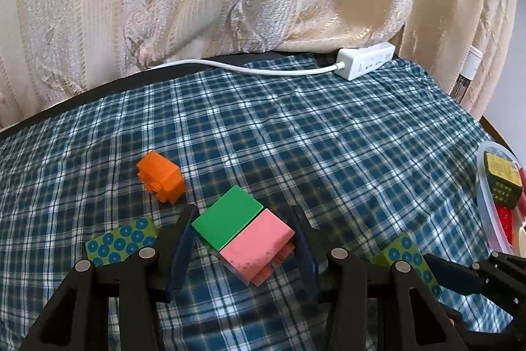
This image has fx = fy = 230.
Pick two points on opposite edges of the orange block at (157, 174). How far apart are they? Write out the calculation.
Real size ≈ 4.2 cm
Endpoints: (141, 159), (181, 195)
Size in pixels = √((181 − 141)² + (195 − 159)²) = 54 px
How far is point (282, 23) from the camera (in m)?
0.28
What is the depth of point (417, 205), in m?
0.16
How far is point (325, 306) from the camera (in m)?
0.12
